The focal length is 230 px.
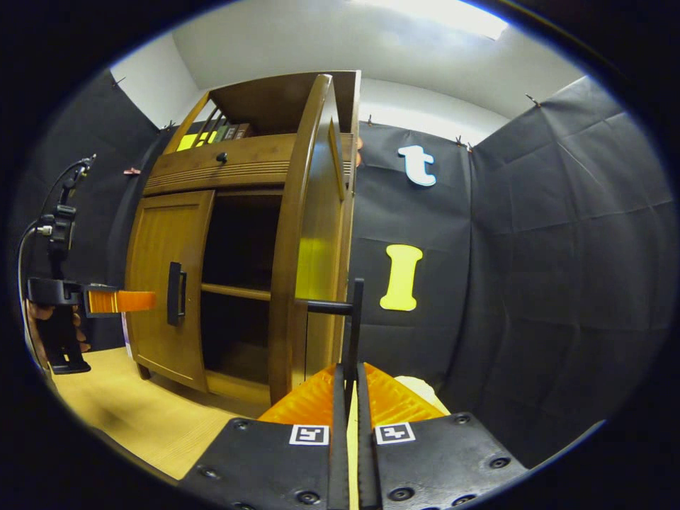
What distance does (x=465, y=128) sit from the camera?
1137 millimetres

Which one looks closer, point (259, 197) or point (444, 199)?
point (259, 197)

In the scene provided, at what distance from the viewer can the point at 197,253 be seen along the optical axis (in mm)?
394

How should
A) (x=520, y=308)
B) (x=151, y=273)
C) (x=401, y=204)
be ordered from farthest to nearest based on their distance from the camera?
(x=401, y=204) > (x=520, y=308) > (x=151, y=273)

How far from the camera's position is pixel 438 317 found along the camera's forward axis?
0.944 m

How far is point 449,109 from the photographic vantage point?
3.875ft

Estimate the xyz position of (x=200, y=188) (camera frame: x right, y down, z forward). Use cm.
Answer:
(-30.8, -16.7, 41.2)

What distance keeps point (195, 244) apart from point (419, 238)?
88.3cm

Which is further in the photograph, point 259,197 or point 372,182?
point 372,182

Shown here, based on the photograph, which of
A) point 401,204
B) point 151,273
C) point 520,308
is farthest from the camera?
point 401,204

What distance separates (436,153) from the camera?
105.4 cm

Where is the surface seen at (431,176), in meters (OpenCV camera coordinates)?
(0.459, -0.450, 1.014)

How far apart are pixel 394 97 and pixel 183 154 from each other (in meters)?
1.411

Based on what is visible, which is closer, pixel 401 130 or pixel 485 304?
pixel 485 304

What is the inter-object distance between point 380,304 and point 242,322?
1.875ft

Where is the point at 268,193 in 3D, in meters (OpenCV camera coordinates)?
(-0.142, -0.138, 0.419)

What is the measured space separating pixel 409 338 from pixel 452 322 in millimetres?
233

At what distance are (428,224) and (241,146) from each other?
33.84 inches

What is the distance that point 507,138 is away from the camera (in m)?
0.712

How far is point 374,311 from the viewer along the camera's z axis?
3.096 ft

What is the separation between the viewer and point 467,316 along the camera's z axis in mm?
904

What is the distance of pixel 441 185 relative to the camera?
1.021 metres

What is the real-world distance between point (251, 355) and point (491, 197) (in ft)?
4.067
